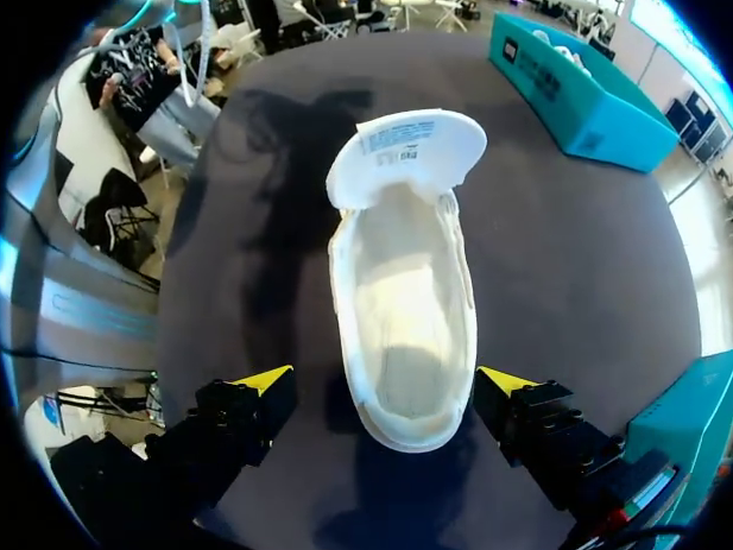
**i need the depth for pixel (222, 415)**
Pixel (222, 415) appears at a camera distance of 2.4 in.

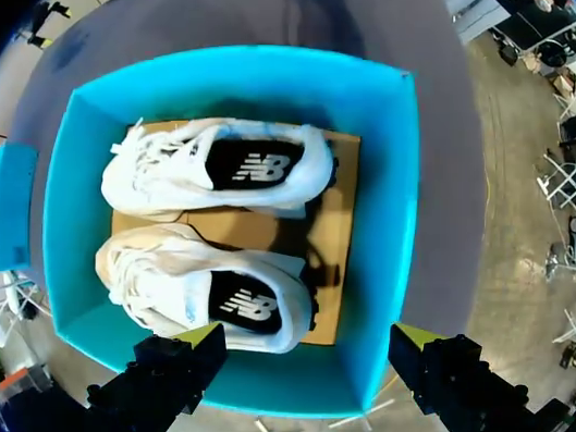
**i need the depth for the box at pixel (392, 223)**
The box at pixel (392, 223) appears at a camera distance of 6.5 in.

